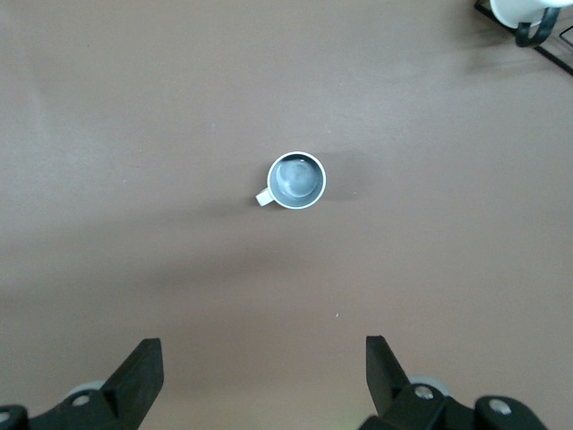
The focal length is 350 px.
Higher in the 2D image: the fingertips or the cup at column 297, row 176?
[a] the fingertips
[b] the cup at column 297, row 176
[b] the cup at column 297, row 176

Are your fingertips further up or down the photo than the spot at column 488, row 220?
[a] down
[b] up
[a] down

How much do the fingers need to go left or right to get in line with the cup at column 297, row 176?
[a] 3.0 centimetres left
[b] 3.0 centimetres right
[b] 3.0 centimetres right

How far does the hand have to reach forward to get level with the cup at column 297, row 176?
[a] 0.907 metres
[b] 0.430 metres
[b] 0.430 metres

